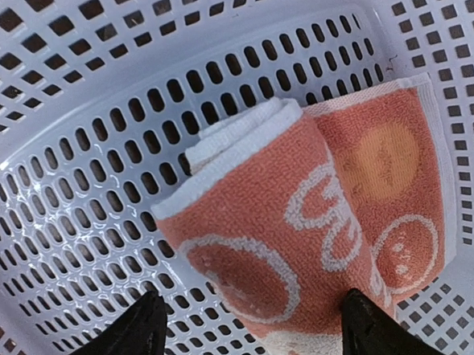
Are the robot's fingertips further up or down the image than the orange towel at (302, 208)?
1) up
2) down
2
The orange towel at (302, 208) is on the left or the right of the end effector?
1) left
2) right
2
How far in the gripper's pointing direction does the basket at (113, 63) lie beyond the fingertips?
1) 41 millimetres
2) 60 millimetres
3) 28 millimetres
1
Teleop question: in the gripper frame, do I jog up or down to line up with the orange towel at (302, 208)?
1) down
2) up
2
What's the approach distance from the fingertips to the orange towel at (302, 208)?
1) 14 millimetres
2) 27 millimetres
1
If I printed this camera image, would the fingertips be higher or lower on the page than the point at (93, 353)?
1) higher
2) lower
1
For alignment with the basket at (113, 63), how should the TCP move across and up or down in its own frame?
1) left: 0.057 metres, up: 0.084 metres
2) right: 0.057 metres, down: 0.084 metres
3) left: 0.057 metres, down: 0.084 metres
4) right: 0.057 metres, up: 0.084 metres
1
